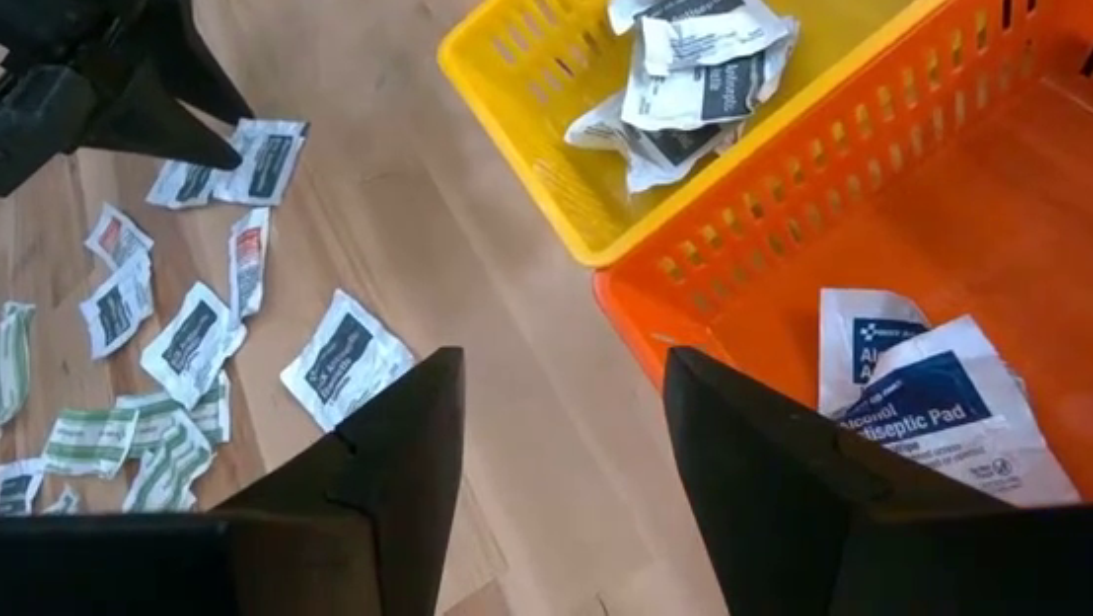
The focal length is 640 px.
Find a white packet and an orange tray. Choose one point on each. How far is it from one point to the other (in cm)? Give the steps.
White packet: at (354, 358), depth ≈ 27.7 cm
Orange tray: at (938, 190), depth ≈ 18.8 cm
Gap in the image plane ≈ 20.5 cm
Depth gap = 27.7 - 18.8 = 8.9 cm
Distance = sqrt(gap in the image plane^2 + depth gap^2) = sqrt(20.5^2 + 8.9^2) = 22.3 cm
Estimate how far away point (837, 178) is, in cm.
18.3
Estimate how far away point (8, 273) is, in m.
0.455
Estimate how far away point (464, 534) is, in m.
0.228
